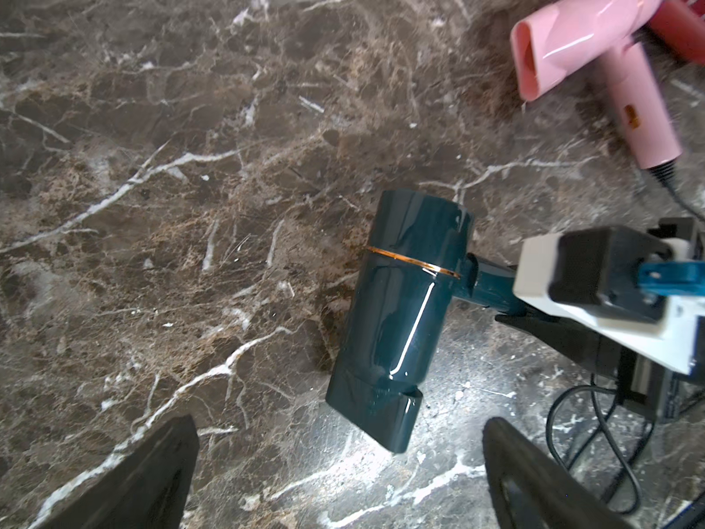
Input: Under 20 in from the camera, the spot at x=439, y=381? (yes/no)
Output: Yes.
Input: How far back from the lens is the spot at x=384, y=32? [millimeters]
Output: 309 mm.
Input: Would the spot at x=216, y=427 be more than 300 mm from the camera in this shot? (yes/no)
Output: No.
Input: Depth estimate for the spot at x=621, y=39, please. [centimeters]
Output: 32.5 cm.
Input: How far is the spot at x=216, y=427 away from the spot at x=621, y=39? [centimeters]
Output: 53.2 cm.
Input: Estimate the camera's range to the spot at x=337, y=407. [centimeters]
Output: 20.8 cm.
